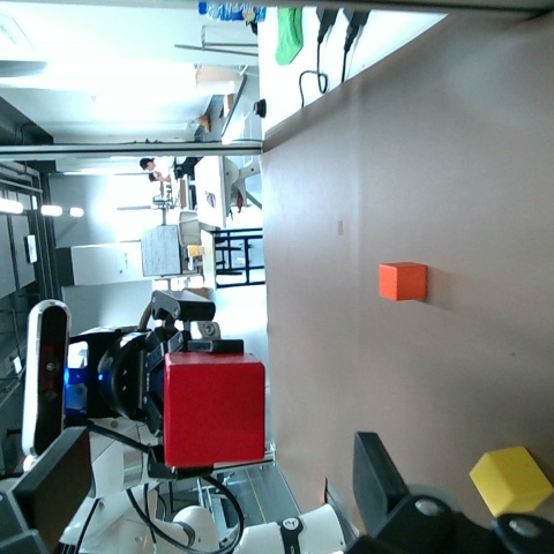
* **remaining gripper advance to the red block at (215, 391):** 38 mm.
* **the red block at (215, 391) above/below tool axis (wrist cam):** 4 mm up.
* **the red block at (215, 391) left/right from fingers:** 7 mm left.
